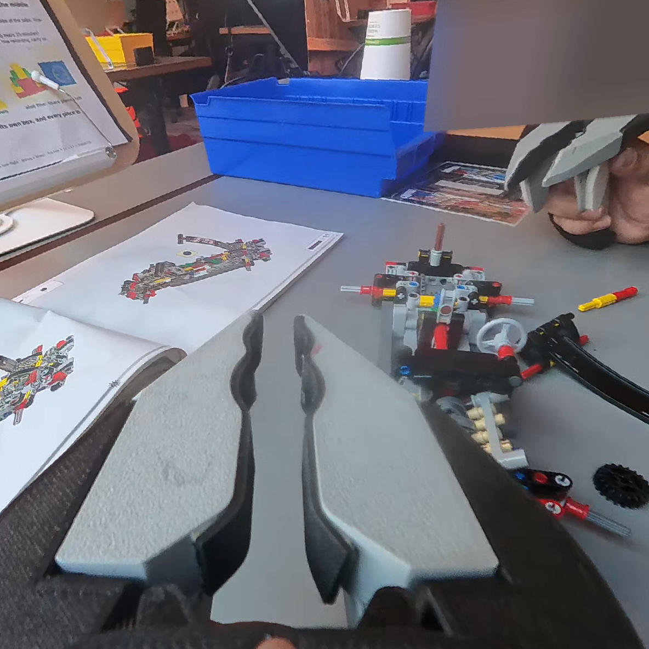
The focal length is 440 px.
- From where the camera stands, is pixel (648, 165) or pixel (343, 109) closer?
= pixel (648, 165)
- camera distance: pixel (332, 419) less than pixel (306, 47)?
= Yep
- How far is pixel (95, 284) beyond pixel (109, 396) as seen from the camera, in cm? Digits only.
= 15.4
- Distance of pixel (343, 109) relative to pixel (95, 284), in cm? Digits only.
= 33.4
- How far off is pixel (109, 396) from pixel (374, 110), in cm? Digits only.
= 42.4
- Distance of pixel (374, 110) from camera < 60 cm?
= Yep
